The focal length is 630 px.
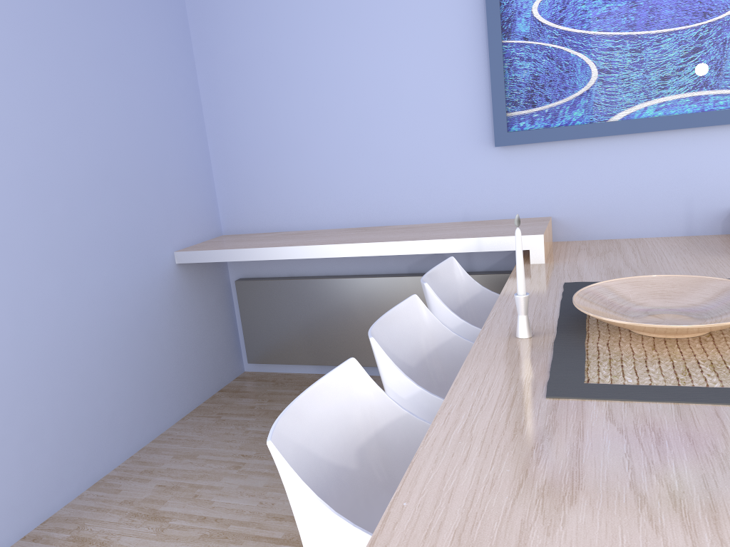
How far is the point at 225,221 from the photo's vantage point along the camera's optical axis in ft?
11.9

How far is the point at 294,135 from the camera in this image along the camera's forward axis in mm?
3346

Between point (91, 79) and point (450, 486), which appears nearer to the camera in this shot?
point (450, 486)

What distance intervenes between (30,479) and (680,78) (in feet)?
9.96

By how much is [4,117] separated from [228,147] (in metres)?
1.31

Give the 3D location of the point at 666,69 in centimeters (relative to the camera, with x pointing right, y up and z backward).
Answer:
(126, 85, -263)

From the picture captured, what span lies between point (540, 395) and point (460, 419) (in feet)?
0.67

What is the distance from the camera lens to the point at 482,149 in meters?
3.03

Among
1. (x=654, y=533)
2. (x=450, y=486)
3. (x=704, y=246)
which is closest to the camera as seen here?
(x=654, y=533)

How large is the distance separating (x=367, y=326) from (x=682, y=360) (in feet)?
6.66

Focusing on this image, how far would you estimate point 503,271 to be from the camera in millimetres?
3106

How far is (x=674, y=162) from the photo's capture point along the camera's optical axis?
2.77 meters

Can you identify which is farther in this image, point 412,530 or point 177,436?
point 177,436

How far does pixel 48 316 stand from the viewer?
8.17 ft

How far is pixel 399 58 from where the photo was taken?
3062 millimetres

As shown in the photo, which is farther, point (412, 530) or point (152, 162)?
point (152, 162)

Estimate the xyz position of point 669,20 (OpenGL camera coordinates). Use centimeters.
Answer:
(124, 104, -259)

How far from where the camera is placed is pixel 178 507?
8.00 feet

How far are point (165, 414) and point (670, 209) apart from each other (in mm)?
2569

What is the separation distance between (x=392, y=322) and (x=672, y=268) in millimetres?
1102

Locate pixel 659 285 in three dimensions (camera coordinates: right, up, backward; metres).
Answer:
(0.89, -0.04, -1.90)

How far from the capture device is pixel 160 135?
3.15m

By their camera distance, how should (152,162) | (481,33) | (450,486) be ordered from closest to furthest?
(450,486) < (481,33) < (152,162)
